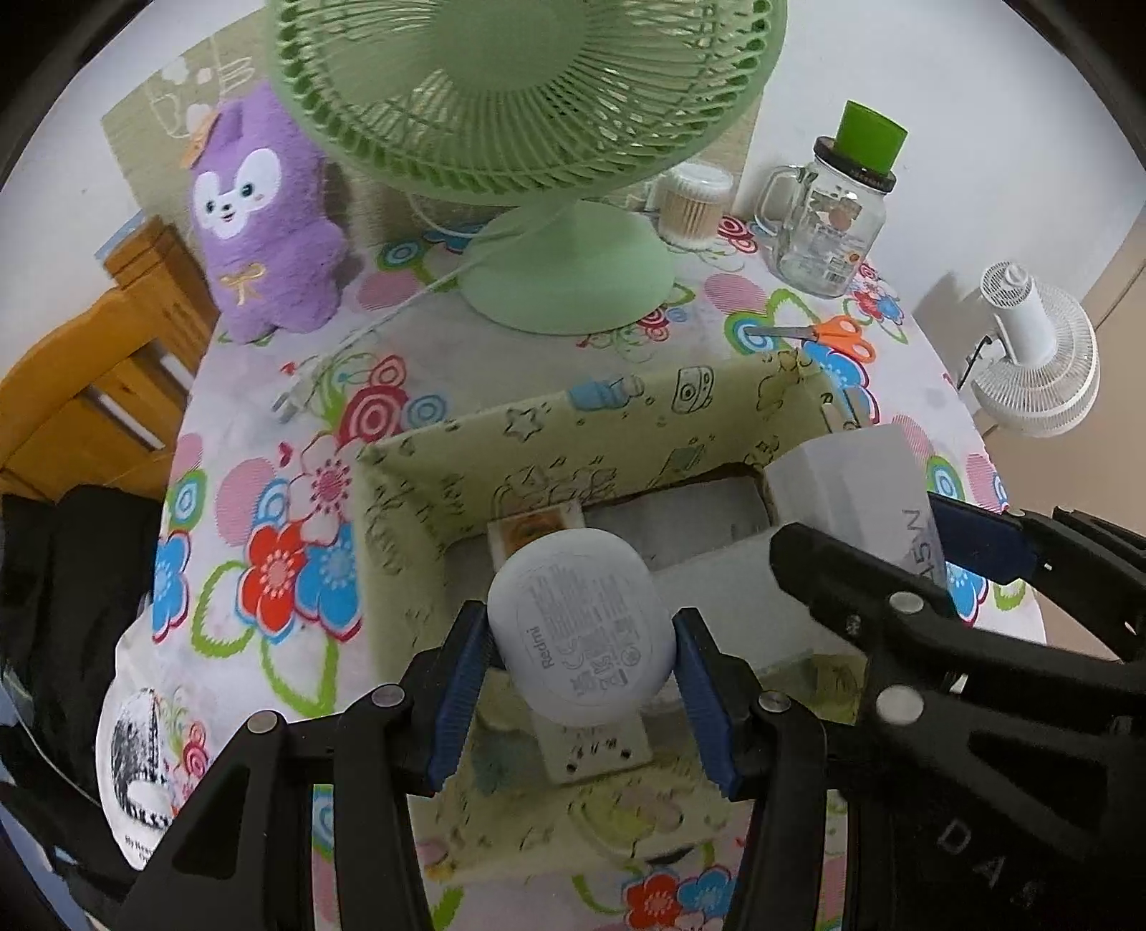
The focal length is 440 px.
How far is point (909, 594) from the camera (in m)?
0.07
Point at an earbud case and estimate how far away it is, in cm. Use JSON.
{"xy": [582, 624], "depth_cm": 10.6}
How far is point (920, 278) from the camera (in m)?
0.49
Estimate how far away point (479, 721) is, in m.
0.18
